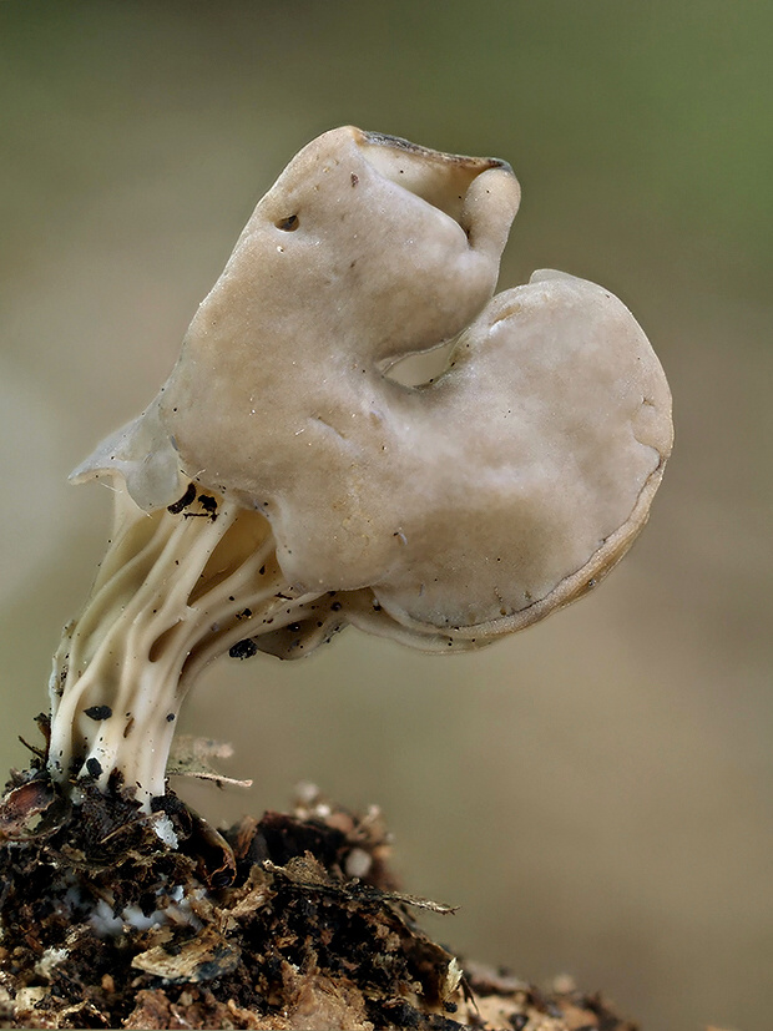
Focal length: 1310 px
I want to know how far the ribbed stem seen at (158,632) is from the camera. 8.7 cm.
